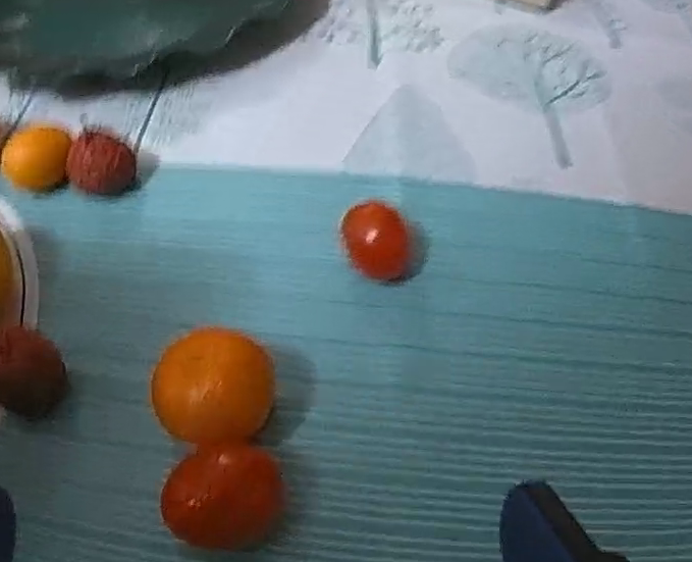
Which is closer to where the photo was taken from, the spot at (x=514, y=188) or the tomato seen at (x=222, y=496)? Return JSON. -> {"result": "tomato seen at (x=222, y=496)"}
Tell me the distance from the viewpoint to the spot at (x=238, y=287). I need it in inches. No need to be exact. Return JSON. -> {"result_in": 9}
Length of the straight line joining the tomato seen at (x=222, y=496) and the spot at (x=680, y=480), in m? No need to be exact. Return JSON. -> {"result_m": 0.16}
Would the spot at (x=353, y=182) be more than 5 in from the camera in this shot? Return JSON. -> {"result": true}
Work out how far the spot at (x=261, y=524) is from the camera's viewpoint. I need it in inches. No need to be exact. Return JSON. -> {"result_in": 7}
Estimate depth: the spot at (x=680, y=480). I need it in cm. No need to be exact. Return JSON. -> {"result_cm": 20}
